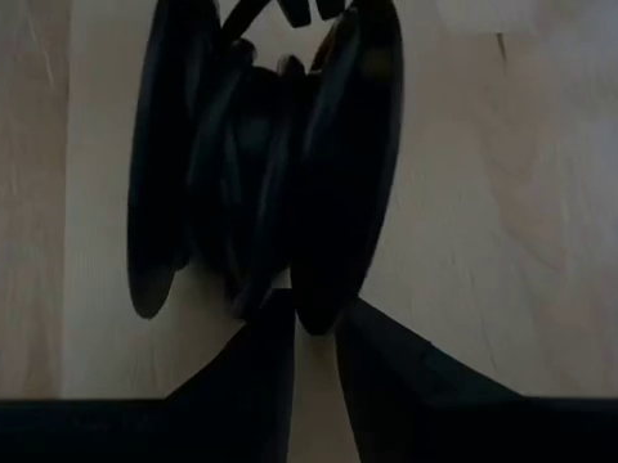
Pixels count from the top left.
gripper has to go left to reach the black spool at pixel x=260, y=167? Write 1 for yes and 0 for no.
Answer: 1
